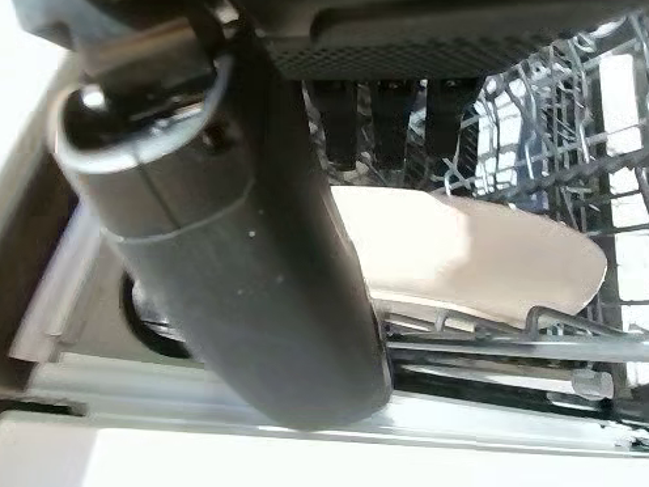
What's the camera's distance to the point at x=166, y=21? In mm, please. 48 mm.
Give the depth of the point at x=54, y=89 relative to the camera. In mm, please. 143 mm.
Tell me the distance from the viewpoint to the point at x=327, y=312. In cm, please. 7.6 cm.
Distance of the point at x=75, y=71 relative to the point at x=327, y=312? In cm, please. 12.7 cm.
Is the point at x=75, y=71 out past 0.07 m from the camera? Yes.
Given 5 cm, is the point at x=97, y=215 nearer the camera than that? No.
